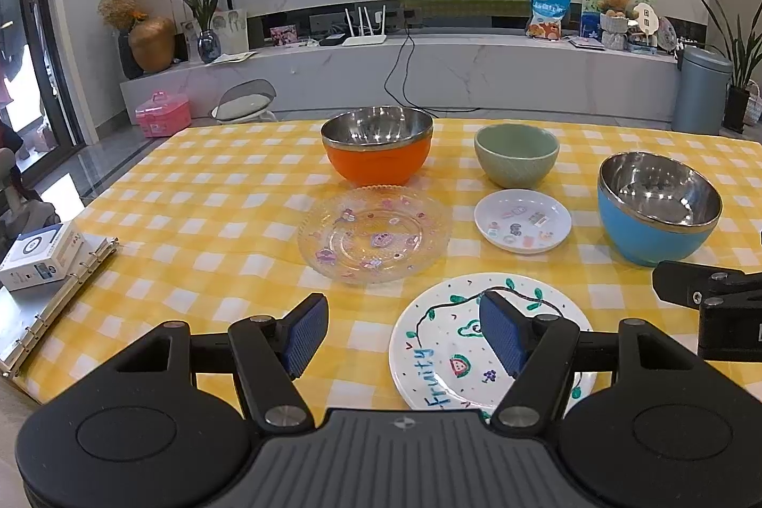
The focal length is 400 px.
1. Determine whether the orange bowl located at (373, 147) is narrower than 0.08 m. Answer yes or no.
no
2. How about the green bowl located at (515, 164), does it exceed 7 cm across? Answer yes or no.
yes
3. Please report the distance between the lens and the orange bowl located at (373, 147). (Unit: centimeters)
The camera is 38.5 cm from the orange bowl located at (373, 147).
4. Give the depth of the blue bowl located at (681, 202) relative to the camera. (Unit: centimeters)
31.4 cm, roughly.
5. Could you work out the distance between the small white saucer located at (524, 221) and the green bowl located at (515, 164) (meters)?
Around 0.059 m.
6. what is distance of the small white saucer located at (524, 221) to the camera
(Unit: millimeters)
The depth is 379 mm.
